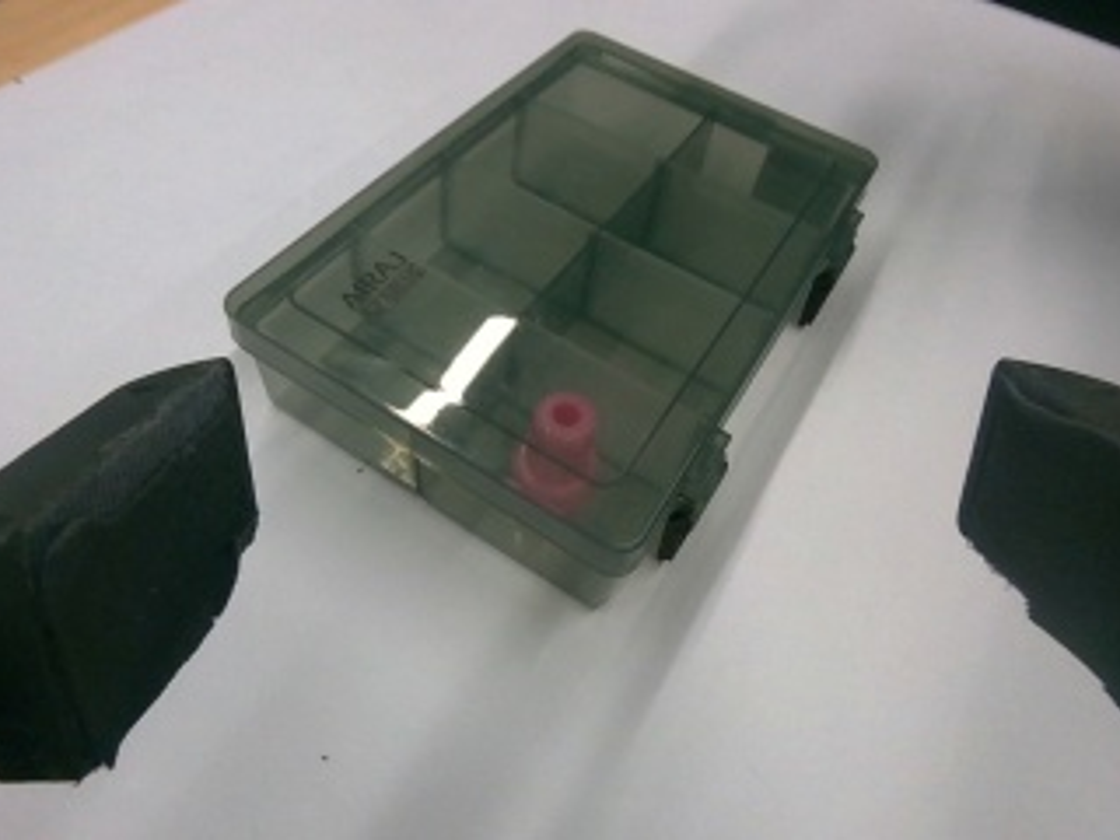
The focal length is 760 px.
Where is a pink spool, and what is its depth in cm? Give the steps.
Location: (554, 460)
Endpoints: (531, 435), (593, 466)
Apparent size = sqrt((593 - 531)**2 + (466 - 435)**2) = 69 px
Real size ~ 1.9 cm
Depth = focal length * real size / apparent size = 760 * 1.9 / 69 = 20.9 cm
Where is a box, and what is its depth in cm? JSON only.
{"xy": [512, 323], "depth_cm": 22.3}
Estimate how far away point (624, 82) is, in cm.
30.5
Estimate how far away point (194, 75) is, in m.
0.345
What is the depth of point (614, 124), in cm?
30.4
